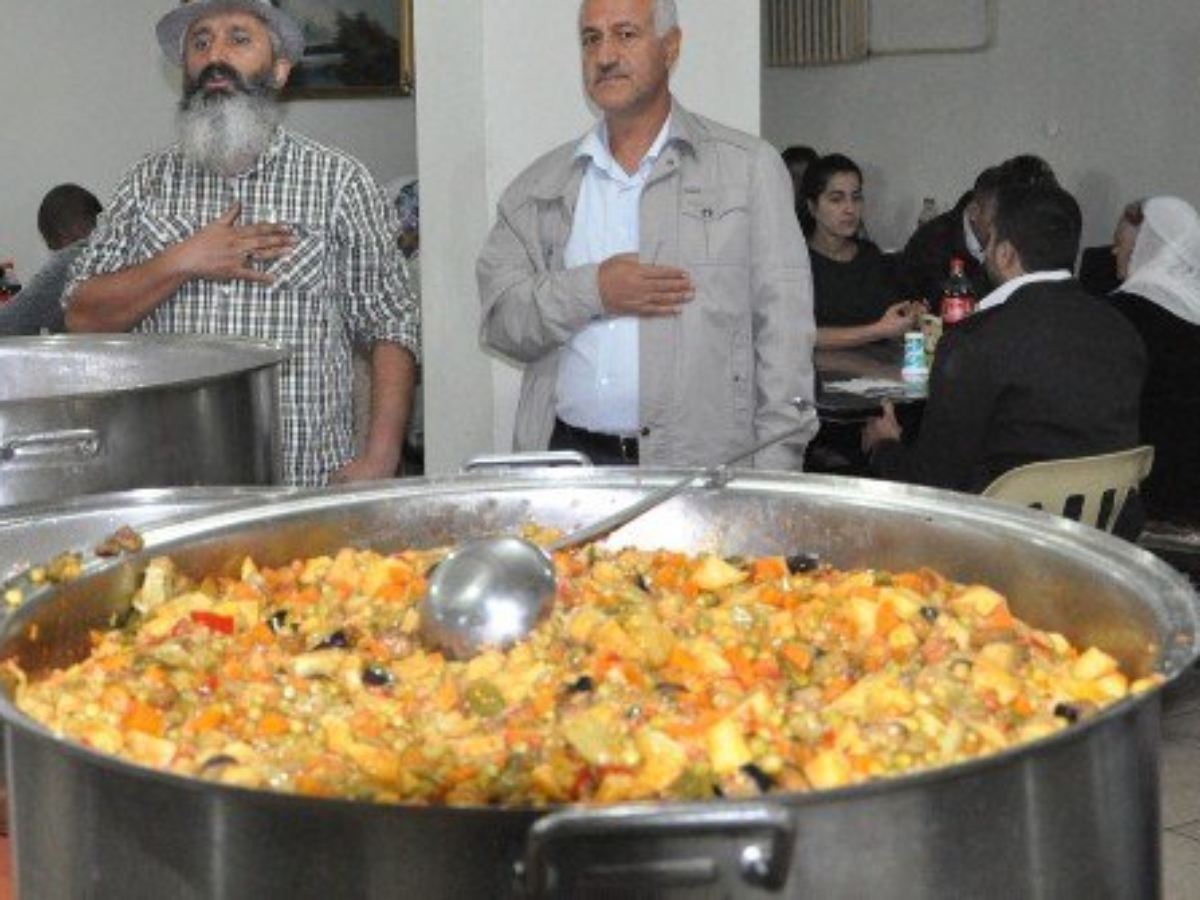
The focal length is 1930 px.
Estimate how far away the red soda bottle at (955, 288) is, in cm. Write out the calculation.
Edge pixels: (959, 257), (945, 326)
Physical size ≈ 18.4 cm
Size in pixels = √((959 - 945)² + (326 - 257)²) = 70 px
Distance from the camera = focal length · physical size / size in pixels = 1930 · 18.4 / 70 = 507.3 cm
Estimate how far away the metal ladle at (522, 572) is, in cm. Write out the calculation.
Edge pixels: (423, 592), (815, 427)
Physical size ≈ 28.4 cm
Size in pixels = √((815 - 423)² + (592 - 427)²) = 425 px
Distance from the camera = focal length · physical size / size in pixels = 1930 · 28.4 / 425 = 129.0 cm
